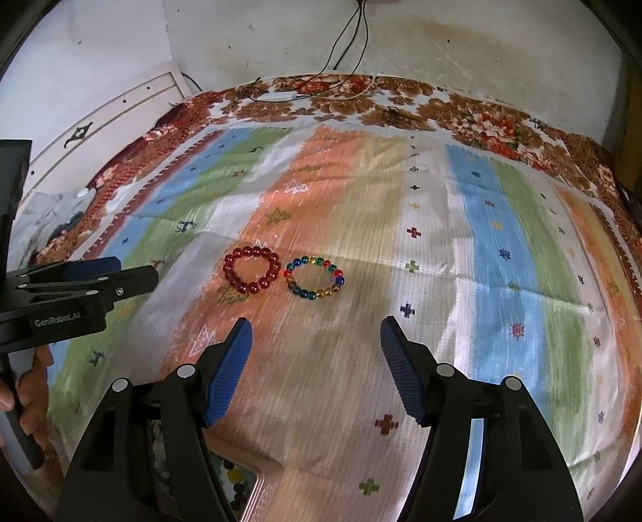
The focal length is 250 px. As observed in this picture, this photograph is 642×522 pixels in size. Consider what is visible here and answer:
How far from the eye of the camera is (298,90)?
28.79 inches

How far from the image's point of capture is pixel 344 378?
20.1 cm

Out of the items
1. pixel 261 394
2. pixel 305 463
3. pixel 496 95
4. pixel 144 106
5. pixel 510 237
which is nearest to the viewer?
pixel 305 463

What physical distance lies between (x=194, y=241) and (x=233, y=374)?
287mm

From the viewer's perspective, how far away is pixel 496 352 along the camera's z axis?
19.5cm

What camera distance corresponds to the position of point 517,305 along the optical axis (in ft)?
0.725

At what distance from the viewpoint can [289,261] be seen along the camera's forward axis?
0.292 metres

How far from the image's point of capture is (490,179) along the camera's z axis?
39.6 centimetres

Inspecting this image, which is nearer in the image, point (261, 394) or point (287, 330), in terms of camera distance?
point (261, 394)

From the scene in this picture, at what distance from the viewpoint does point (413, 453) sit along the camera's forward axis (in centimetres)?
14.5

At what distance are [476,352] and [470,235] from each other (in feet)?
0.538

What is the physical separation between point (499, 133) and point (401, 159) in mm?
435

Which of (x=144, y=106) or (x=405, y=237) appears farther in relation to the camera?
(x=144, y=106)

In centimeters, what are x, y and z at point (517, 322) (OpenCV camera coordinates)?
(22.5, 6.8, 20.9)

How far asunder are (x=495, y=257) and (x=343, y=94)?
0.706 metres

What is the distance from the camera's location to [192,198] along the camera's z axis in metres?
0.394

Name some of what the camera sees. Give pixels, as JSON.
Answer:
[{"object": "red bead bracelet", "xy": [252, 286]}, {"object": "metal tin", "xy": [257, 485]}, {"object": "multicolour bead bracelet", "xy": [309, 295]}]

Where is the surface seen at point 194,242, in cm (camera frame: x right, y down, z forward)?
(-18.1, -2.9, 32.2)
